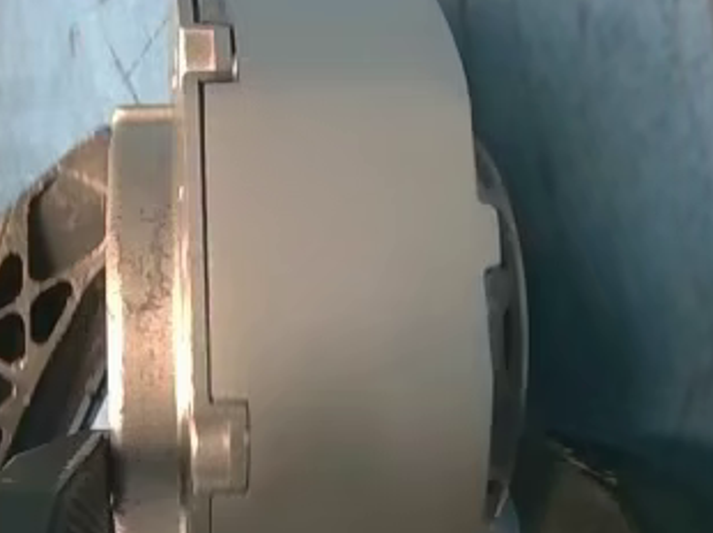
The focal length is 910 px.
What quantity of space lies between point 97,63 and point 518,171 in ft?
0.580

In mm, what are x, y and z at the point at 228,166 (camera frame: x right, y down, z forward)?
(-12, -9, 85)

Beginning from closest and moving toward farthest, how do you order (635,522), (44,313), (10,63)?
(635,522)
(44,313)
(10,63)

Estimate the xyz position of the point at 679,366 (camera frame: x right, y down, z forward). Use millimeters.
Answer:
(32, 10, 96)

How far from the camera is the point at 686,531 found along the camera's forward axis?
0.079m

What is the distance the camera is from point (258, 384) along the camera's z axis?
0.268ft

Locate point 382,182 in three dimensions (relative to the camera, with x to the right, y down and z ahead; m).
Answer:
(0.002, -0.008, 0.088)

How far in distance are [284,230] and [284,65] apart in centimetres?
1.8

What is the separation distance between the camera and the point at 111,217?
3.72 inches

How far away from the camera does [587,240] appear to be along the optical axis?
105 mm

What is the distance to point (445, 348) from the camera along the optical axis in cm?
8.5

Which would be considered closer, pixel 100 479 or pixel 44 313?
pixel 100 479

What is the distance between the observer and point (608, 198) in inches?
4.01

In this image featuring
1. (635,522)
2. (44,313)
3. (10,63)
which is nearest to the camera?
(635,522)

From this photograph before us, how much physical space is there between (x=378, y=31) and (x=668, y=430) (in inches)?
2.00

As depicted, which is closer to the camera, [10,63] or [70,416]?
[70,416]

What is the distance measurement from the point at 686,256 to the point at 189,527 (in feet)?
0.181

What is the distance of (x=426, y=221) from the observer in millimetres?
87

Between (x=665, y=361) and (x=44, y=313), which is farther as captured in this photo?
(x=44, y=313)

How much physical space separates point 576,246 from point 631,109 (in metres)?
0.016

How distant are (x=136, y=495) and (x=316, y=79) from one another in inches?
1.81

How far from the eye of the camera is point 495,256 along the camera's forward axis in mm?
89

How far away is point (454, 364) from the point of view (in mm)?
86
